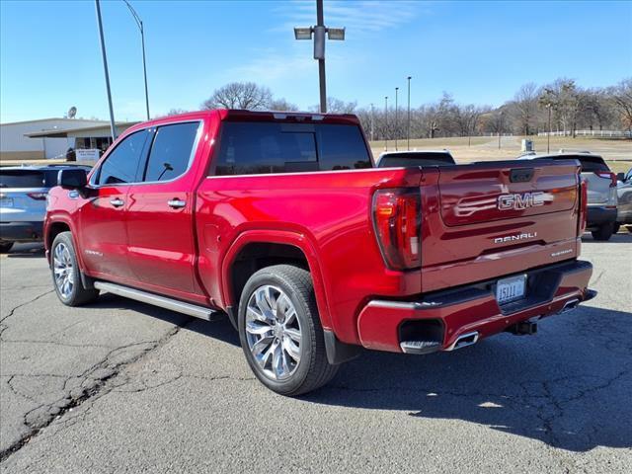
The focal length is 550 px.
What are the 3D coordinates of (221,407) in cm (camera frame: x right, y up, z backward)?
(-63, -114, -366)

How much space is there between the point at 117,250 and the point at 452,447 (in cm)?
366

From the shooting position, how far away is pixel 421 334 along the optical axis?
10.2 ft

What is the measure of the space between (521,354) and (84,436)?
10.8 ft

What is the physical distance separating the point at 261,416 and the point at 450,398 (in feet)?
4.17

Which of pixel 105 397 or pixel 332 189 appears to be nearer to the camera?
pixel 332 189

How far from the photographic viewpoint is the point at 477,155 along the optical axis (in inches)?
1857

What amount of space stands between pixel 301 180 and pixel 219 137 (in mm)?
1252

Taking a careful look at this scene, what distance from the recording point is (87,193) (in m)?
5.65

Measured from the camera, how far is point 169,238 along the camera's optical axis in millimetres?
4555

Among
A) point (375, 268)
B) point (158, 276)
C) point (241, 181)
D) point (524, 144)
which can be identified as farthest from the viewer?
point (524, 144)

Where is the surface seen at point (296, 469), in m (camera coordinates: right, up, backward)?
(-0.10, -1.23, -2.91)

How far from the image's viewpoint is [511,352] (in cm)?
450

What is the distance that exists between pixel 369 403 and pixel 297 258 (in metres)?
1.10

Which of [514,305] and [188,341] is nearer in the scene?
[514,305]

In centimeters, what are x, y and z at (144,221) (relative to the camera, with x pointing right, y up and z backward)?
(-150, 13, -481)

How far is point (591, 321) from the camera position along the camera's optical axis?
17.2 feet

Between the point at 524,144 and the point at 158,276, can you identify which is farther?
the point at 524,144

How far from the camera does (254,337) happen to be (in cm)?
397

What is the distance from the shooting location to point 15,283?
796 centimetres

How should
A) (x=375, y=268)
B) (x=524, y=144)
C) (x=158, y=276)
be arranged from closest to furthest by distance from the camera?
(x=375, y=268) → (x=158, y=276) → (x=524, y=144)

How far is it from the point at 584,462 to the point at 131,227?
3.96m

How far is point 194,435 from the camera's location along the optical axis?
3.29 meters
